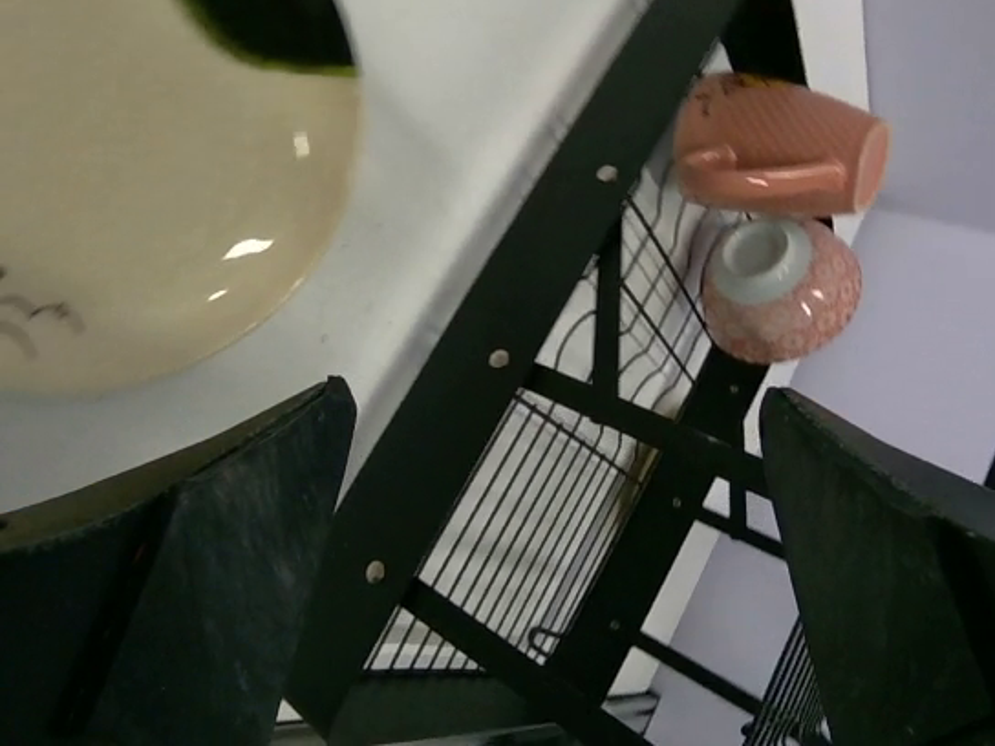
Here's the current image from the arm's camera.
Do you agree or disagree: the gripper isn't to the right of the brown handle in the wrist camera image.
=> Agree
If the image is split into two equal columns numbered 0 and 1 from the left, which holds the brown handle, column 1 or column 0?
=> Column 1
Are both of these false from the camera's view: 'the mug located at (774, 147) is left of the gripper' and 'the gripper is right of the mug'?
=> Yes
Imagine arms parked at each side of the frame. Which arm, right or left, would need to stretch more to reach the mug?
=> Left
